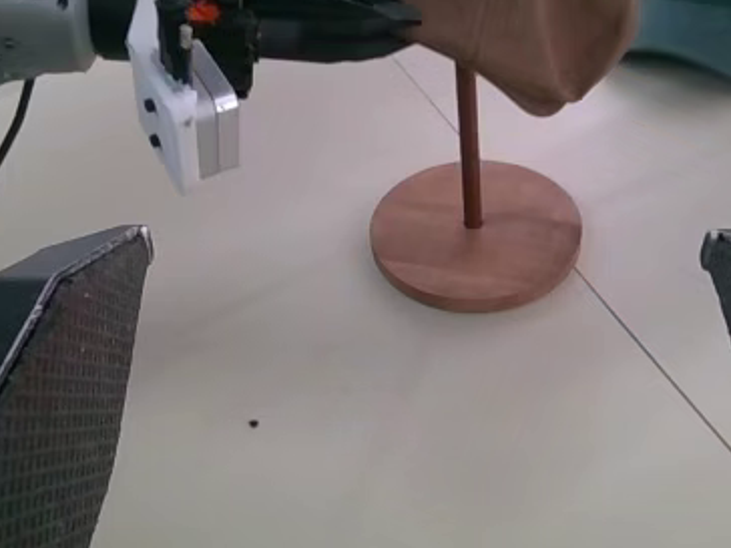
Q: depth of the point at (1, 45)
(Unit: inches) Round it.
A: 13in
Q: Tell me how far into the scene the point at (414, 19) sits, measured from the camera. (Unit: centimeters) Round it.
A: 36cm
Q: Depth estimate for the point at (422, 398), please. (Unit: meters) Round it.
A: 0.46m
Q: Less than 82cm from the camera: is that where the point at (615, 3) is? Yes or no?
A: yes
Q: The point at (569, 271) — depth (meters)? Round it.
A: 0.51m
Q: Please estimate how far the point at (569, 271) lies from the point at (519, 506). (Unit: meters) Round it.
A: 0.17m
